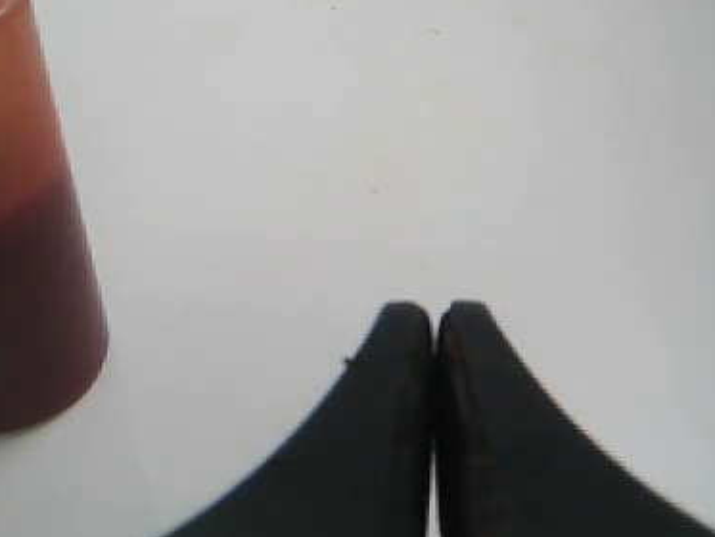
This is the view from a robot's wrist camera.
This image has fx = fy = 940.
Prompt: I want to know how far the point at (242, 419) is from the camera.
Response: I'd say 37.3 centimeters.

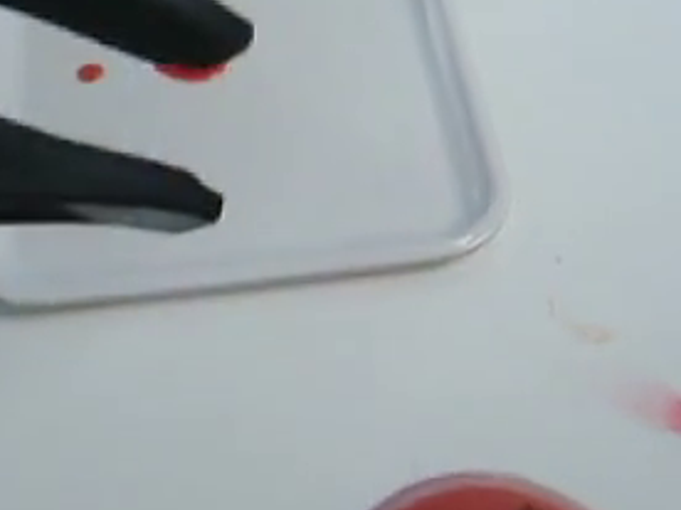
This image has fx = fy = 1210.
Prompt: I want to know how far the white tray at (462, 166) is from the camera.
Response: I'd say 48.4 centimeters.

